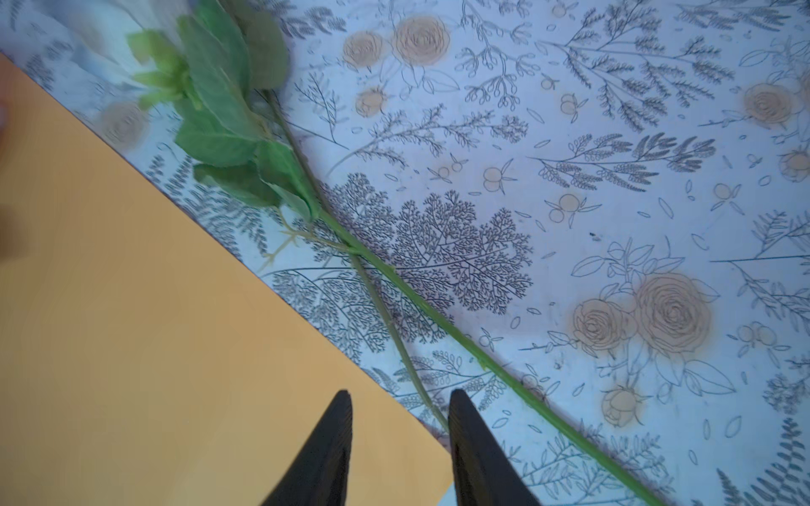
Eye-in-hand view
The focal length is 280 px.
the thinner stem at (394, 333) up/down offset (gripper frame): Down by 2.7 centimeters.
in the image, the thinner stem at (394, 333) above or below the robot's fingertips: Above.
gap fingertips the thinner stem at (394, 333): 6.8 centimeters.
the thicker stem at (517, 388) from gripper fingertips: 8.8 centimeters.
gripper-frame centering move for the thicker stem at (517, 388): Right by 6.4 centimeters, then down by 4.4 centimeters.
